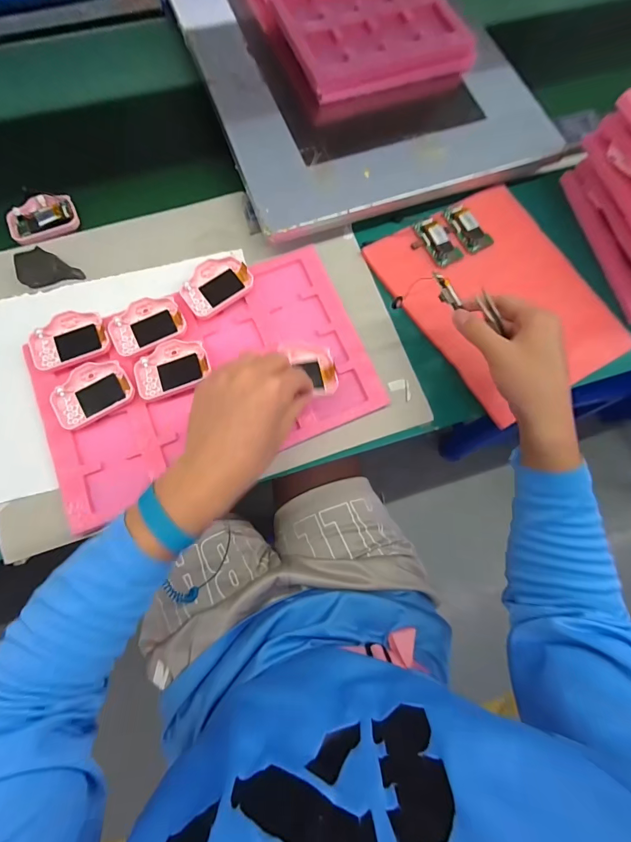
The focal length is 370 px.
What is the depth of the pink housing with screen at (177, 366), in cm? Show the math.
Endpoints: (134, 379), (206, 355)
Actual size ≈ 8.8 cm
Apparent size = √((206 − 134)² + (379 − 355)²) = 76 px
Depth = focal length × actual size / apparent size = 370 × 8.8 / 76 = 42.8 cm
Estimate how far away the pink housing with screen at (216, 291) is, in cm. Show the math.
Endpoints: (186, 304), (245, 264)
Actual size ≈ 8.8 cm
Apparent size = √((245 − 186)² + (304 − 264)²) = 71 px
Depth = focal length × actual size / apparent size = 370 × 8.8 / 71 = 45.9 cm
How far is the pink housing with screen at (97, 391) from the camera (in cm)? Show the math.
Endpoints: (53, 411), (126, 374)
Actual size ≈ 9.3 cm
Apparent size = √((126 − 53)² + (411 − 374)²) = 82 px
Depth = focal length × actual size / apparent size = 370 × 9.3 / 82 = 42.0 cm
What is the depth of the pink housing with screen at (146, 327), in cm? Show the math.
Endpoints: (111, 341), (178, 307)
Actual size ≈ 8.8 cm
Apparent size = √((178 − 111)² + (341 − 307)²) = 75 px
Depth = focal length × actual size / apparent size = 370 × 8.8 / 75 = 43.4 cm
